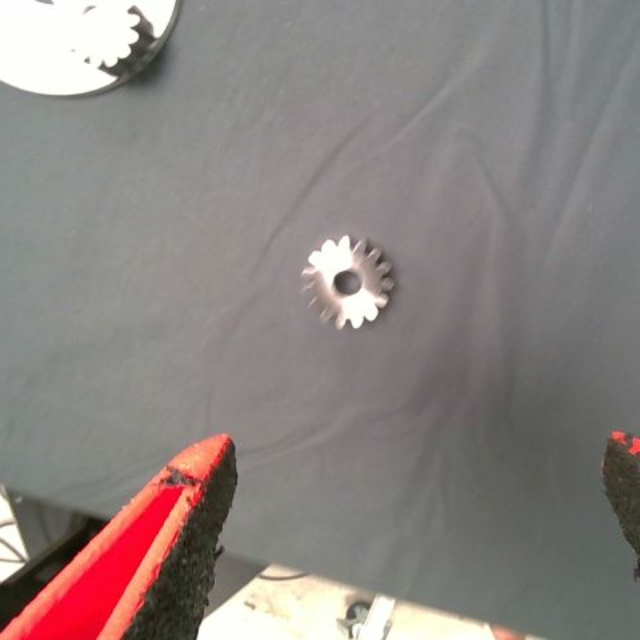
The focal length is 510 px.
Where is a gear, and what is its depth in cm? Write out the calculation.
Location: (350, 283)
Endpoints: (322, 245), (374, 318)
Size in the image = √((374 - 322)² + (318 - 245)²) = 90 px
Physical size ≈ 5.1 cm
Depth = focal length × physical size / size in the image = 510 × 5.1 / 90 = 28.9 cm
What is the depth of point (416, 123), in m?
0.304
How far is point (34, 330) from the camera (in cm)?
31.5
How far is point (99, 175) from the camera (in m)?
0.299
